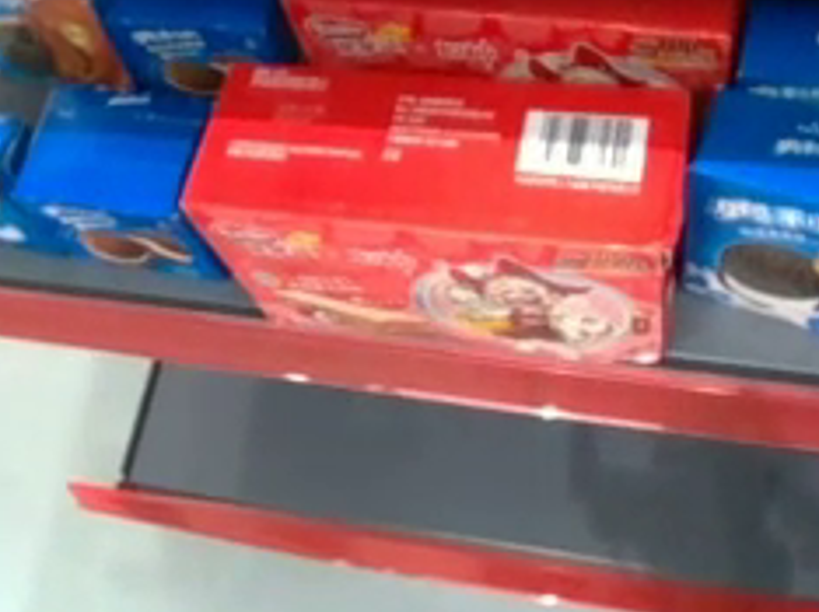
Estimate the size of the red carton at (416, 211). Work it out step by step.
Physical span ≈ 23.8 cm
Endpoints: (186, 197), (679, 228)
Span in pixels = sqrt((679 - 186)^2 + (228 - 197)^2) = 494 px
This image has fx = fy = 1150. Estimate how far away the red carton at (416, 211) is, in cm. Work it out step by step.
Depth = focal length * physical span / span in pixels = 1150 * 23.8 / 494 = 55.4 cm
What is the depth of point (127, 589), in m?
1.203
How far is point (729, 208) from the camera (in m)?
0.550
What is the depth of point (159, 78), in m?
0.769
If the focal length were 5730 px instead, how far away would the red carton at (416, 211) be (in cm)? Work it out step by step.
Depth = focal length * physical span / span in pixels = 5730 * 23.8 / 494 = 276.1 cm
